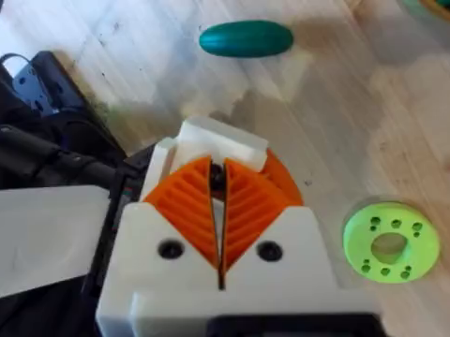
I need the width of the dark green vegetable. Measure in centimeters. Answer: ~3.3 cm
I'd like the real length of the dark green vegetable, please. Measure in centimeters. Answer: ~9.0 cm
